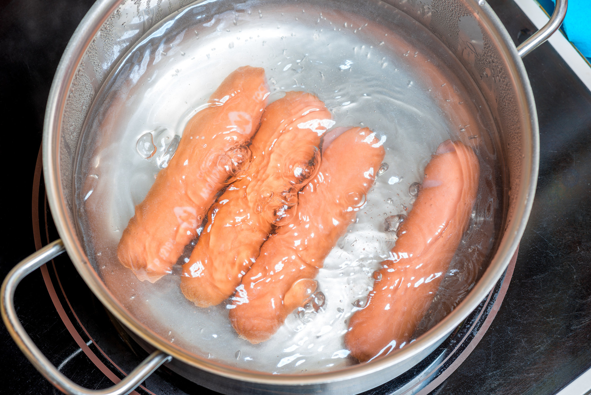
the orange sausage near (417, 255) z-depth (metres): 0.229
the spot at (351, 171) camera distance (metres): 0.240
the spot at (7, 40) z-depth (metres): 0.244
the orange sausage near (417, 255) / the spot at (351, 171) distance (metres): 0.053
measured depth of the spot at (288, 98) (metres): 0.254
